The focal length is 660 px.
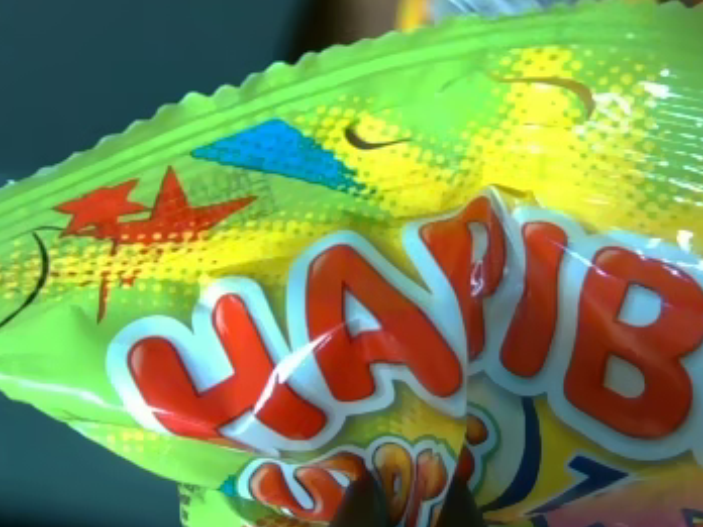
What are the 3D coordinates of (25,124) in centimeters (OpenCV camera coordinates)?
(-12.5, -5.3, 26.2)

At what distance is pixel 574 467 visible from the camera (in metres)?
0.09

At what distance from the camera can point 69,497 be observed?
318 mm

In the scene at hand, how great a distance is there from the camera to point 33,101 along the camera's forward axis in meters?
0.27

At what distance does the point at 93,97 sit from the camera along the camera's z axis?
25.8 centimetres

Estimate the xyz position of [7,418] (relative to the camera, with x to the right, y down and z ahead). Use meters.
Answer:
(-0.172, 0.078, 0.336)

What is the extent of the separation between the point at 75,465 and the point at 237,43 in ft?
0.69

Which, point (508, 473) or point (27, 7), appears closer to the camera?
point (508, 473)

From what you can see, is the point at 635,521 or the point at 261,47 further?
the point at 261,47

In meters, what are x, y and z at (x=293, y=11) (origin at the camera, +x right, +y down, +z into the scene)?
(-0.022, -0.098, 0.260)

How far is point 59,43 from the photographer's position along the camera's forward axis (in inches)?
11.29

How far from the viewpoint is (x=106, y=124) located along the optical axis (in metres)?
0.25

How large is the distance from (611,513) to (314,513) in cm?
4.0

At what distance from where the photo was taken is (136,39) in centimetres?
27.3

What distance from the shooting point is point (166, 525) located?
29.8 centimetres

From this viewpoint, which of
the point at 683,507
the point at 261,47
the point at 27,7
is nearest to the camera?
the point at 683,507

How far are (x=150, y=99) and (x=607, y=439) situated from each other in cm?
21.2

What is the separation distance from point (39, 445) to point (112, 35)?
19.7 centimetres

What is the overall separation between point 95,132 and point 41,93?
0.136 ft

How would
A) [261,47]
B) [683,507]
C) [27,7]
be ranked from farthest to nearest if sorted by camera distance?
[27,7] > [261,47] > [683,507]

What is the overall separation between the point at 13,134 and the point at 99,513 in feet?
0.57

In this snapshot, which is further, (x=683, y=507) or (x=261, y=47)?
(x=261, y=47)

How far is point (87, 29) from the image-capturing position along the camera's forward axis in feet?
0.94
